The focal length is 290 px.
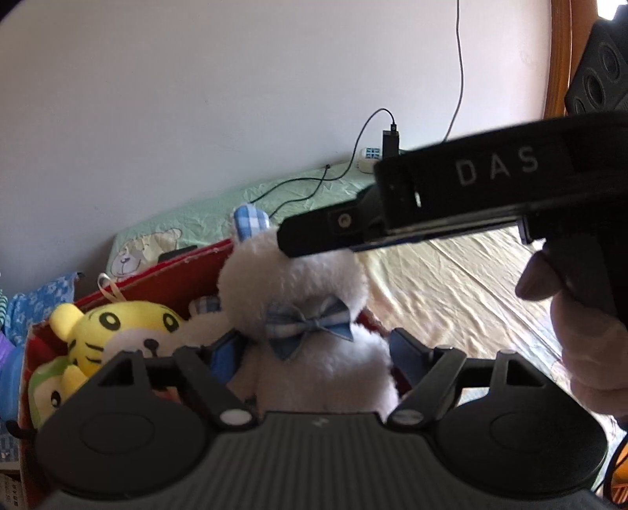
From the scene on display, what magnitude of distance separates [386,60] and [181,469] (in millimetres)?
787

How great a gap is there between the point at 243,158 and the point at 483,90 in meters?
0.84

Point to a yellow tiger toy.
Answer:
(117,334)

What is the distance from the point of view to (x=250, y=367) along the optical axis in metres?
0.12

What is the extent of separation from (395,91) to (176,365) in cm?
77.8

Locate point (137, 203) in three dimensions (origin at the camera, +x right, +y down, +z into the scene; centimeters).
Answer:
(-39.4, -12.1, 52.0)

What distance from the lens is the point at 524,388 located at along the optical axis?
0.201 ft

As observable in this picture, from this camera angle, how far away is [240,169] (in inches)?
23.53

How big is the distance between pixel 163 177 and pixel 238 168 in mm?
164

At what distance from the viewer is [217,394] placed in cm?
6.9

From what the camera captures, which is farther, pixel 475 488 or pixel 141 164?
pixel 141 164

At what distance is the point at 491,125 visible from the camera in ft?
2.93

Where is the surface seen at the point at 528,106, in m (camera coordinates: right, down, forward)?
(0.921, -0.694, 0.938)

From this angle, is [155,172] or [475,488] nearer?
[475,488]

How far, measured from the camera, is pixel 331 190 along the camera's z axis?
0.59m

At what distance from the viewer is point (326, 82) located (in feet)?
1.86

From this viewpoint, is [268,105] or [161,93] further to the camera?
[268,105]

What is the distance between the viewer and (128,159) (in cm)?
46.1
